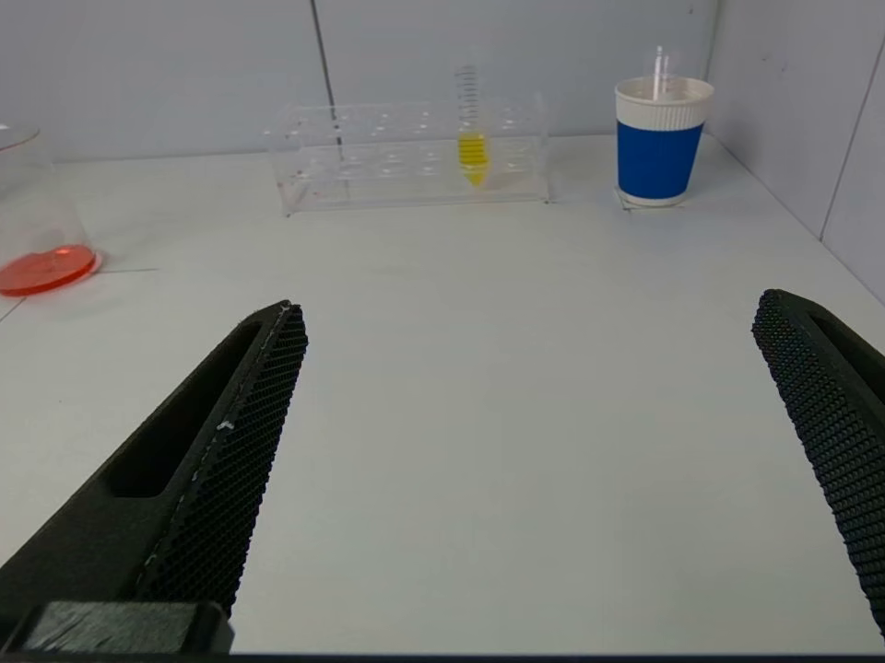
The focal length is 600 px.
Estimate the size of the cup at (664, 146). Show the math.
Real size ≈ 10.6 cm
Endpoints: (664, 78), (664, 205)
Size in pixels = 205 − 78 = 127 px
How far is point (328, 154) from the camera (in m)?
0.533
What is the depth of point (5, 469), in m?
0.302
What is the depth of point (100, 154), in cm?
67.6
